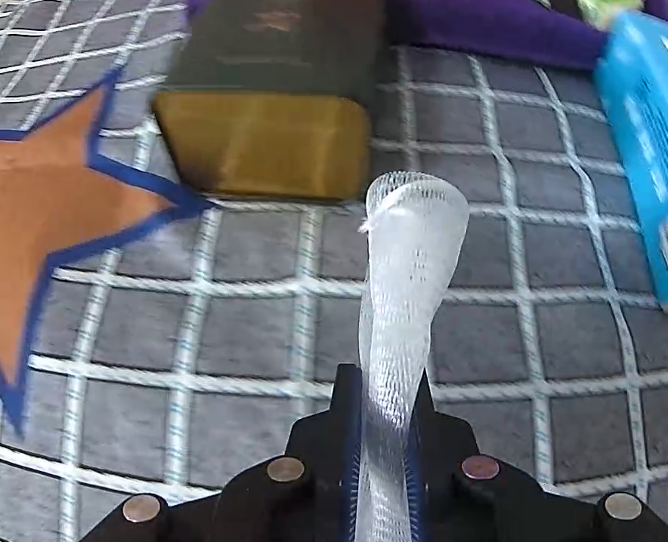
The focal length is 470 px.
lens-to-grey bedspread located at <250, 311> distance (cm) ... 16.9
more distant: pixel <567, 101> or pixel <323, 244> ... pixel <567, 101>
